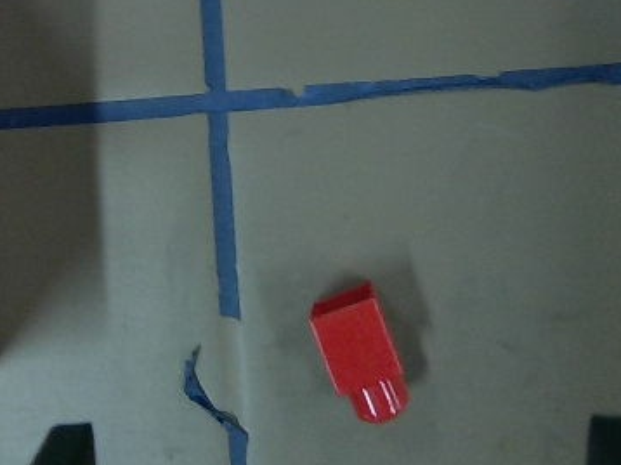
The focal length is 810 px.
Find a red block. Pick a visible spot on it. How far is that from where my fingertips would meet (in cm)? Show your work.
Where the fingertips would meet: at (336, 438), depth ≈ 16.0 cm
Red block: at (349, 325), depth ≈ 35.1 cm
Ahead = object depth - fingertip depth = 35.1 - 16.0 = 19.1 cm
Right of the fingertips ≈ 1.9 cm
Down from the fingertips ≈ 2.0 cm
Total distance = √(ahead² + right² + down²) = √(19.1² + 1.9² + 2.0²) = 19.3 cm
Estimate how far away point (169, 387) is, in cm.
39.3
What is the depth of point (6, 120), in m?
0.387
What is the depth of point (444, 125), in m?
0.370
